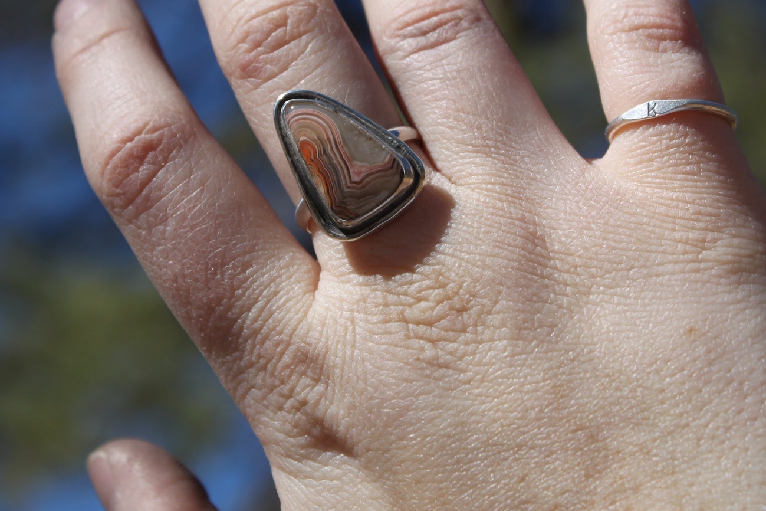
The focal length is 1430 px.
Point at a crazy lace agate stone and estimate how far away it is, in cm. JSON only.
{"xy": [344, 161], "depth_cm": 20.0}
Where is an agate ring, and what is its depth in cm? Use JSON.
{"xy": [345, 164], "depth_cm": 20.0}
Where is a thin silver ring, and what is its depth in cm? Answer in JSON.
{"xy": [666, 111], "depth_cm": 21.0}
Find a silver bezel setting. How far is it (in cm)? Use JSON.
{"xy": [309, 188], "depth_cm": 20.2}
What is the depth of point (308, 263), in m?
0.21
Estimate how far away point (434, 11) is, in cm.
22.0
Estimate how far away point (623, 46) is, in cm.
21.6
